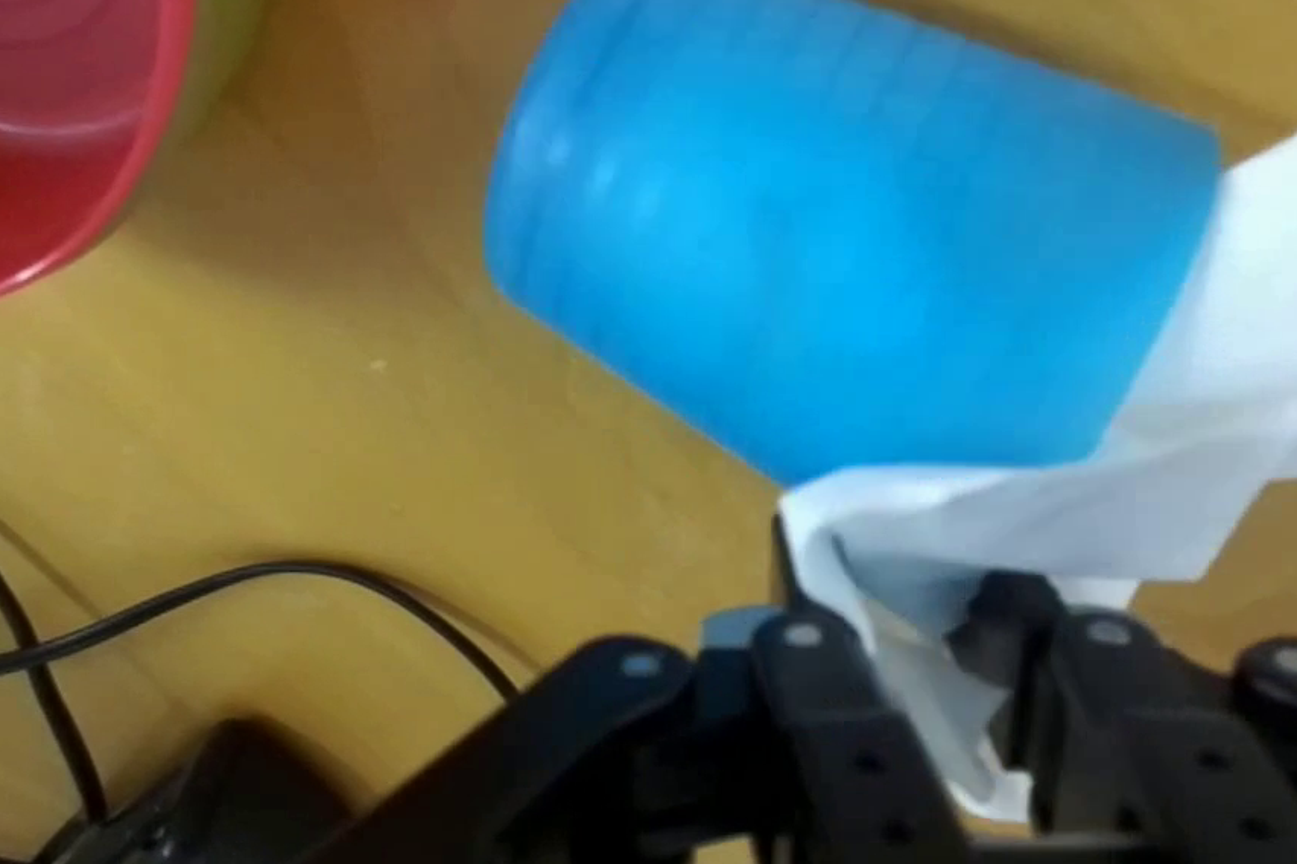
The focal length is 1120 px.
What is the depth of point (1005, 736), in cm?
14.3
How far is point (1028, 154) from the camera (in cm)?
13.9
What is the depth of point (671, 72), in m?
0.147
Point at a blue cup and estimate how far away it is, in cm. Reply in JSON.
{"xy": [852, 224], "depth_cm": 14.1}
